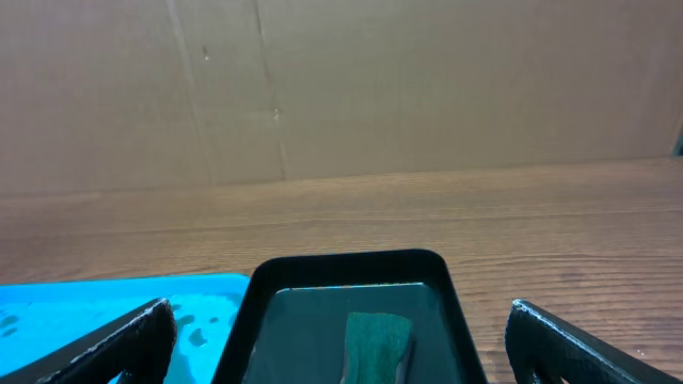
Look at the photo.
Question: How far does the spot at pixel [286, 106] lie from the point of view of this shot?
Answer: Approx. 599 mm.

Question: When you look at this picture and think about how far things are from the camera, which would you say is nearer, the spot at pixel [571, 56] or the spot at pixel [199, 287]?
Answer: The spot at pixel [199, 287].

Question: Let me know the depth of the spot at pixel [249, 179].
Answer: Approx. 665 mm.

